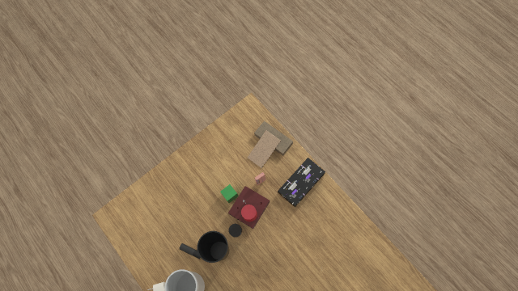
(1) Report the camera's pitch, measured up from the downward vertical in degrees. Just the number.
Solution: 20
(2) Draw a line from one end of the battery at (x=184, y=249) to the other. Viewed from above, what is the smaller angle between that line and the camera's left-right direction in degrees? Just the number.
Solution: 25
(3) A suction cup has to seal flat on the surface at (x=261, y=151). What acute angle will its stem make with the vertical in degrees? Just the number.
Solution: 19
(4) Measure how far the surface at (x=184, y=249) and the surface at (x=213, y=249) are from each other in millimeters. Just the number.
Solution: 77
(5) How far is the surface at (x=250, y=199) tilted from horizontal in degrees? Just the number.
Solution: 0
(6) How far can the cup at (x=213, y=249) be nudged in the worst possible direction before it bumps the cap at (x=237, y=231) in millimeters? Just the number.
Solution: 23
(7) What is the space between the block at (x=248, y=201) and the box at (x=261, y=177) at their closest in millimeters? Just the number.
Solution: 23
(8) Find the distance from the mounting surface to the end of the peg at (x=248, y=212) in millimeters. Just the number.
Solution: 37
